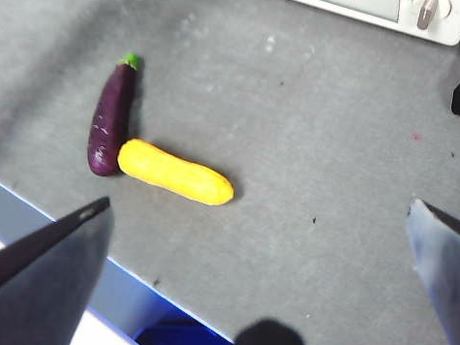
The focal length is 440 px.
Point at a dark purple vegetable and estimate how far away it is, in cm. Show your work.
Location: (110, 119)
Edge pixels: (95, 111), (127, 116)
Apparent size = sqrt((127 - 95)^2 + (116 - 111)^2) = 32 px
Actual size: about 3.5 cm
Depth = focal length * actual size / apparent size = 440 * 3.5 / 32 = 48.1 cm
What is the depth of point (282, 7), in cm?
56.3
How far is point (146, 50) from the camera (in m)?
0.573
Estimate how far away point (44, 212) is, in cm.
48.8
